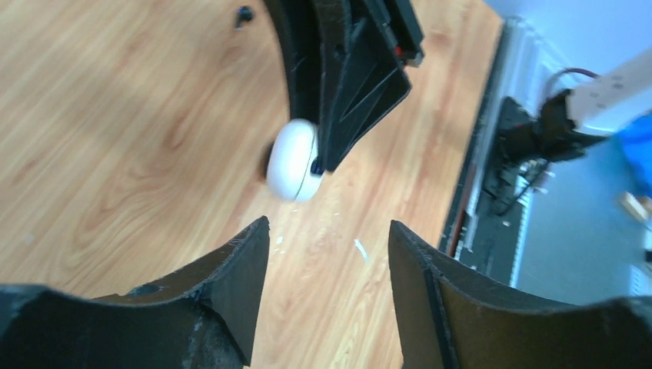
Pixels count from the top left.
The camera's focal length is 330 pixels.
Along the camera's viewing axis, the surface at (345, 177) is 43 cm out.
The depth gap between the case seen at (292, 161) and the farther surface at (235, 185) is 16 cm.
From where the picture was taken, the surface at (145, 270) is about 31 cm away.
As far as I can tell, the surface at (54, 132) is 30 cm from the camera.
